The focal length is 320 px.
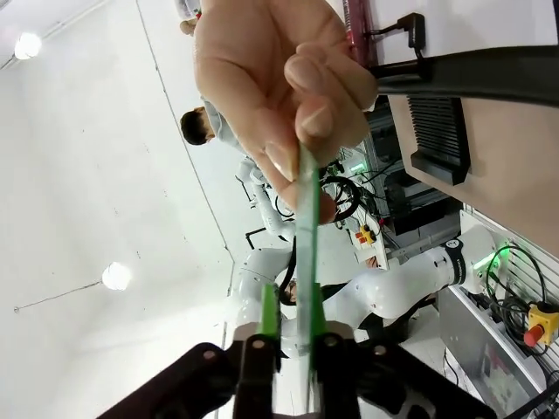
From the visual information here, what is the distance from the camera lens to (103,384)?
3345 mm

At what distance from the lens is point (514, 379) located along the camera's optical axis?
2.009 ft

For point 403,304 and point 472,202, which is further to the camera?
point 403,304

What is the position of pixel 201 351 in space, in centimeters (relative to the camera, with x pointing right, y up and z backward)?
(-2.8, -4.8, -10.2)

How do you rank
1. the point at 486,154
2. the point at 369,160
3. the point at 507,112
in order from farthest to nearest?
1. the point at 369,160
2. the point at 486,154
3. the point at 507,112

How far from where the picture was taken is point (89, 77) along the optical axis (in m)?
3.95

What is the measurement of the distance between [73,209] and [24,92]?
7.418 feet

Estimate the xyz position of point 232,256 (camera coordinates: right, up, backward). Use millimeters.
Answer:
(-870, -723, -5623)

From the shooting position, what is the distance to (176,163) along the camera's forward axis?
4.84 meters

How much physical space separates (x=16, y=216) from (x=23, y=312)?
1.51m

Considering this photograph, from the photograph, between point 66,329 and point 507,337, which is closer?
point 507,337

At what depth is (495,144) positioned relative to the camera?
1.407ft

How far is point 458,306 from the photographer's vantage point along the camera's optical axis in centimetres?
92.5

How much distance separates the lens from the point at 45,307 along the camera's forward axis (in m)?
3.94

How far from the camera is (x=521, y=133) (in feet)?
1.16

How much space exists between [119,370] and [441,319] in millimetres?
4146

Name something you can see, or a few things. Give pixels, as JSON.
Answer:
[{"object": "PCB", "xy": [305, 244]}]

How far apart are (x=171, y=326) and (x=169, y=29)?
14.906 ft
